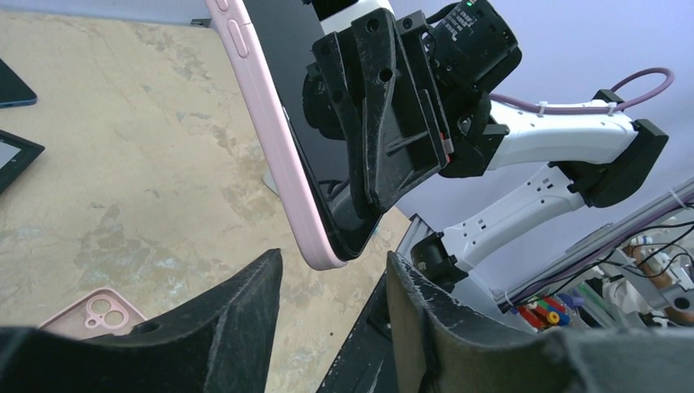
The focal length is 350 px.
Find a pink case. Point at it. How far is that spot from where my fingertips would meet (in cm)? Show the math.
Where the fingertips would meet: pixel (333, 257), depth ~ 14.8 cm
Pink case: pixel (273, 110), depth ~ 11.2 cm
Forward = object depth - fingertip depth = 11.2 - 14.8 = -3.6 cm
Right of the fingertips ~ -1.7 cm
Down from the fingertips ~ -5.3 cm
Distance = sqrt(forward**2 + right**2 + down**2) = sqrt((-3.6)**2 + (-1.7)**2 + (-5.3)**2) = 6.6 cm
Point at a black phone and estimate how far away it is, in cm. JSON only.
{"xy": [18, 96], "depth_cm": 43.4}
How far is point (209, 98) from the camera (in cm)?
68.3
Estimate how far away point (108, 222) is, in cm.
40.7
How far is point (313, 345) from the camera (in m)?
0.470
